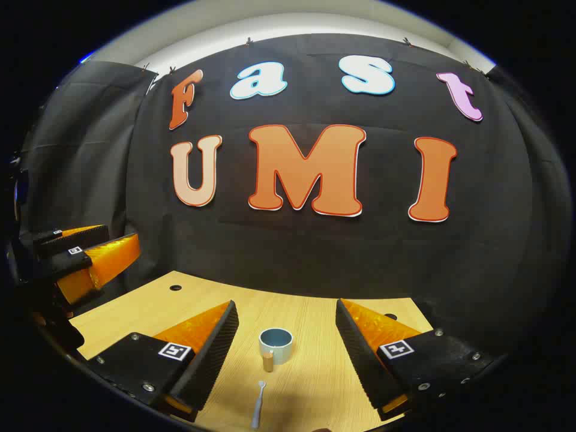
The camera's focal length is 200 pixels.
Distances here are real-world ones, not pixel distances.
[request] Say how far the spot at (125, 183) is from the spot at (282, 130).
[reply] Close to 85.4 centimetres.
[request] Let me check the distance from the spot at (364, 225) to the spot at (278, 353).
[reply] I get 51.5 centimetres.
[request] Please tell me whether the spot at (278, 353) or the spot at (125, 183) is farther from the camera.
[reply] The spot at (125, 183) sits farther back.
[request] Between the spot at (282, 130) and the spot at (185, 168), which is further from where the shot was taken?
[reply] I'd go with the spot at (185, 168).
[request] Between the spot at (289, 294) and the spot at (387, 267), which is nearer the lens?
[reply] The spot at (387, 267) sits closer.
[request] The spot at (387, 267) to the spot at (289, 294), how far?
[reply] That's roughly 41.2 centimetres.
